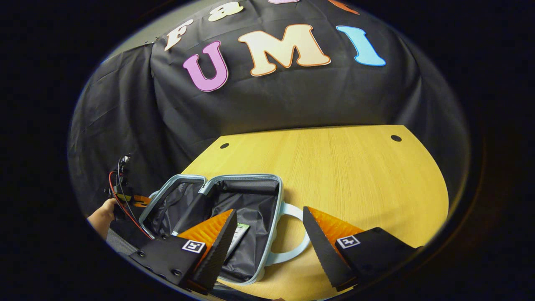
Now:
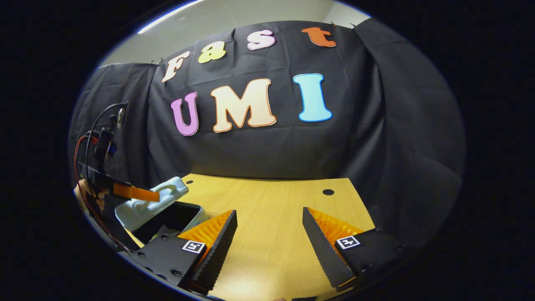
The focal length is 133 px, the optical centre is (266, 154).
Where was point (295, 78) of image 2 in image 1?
[338, 28]
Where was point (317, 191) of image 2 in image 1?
[385, 137]
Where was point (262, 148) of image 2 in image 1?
[320, 93]
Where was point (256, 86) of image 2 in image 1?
[296, 29]
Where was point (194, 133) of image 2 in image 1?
[222, 84]
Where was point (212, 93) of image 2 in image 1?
[240, 38]
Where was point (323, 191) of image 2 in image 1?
[391, 137]
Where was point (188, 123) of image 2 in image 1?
[212, 76]
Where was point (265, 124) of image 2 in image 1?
[318, 64]
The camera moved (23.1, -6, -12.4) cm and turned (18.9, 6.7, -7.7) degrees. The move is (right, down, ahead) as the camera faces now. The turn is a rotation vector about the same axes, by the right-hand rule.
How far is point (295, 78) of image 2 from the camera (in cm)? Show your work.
In image 1: (338, 28)
Lens distortion: too large to triangulate
Estimated depth ~ 60.0 cm
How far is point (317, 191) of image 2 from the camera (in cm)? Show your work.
In image 1: (385, 137)
Lens distortion: too large to triangulate
Estimated depth ~ 58.2 cm
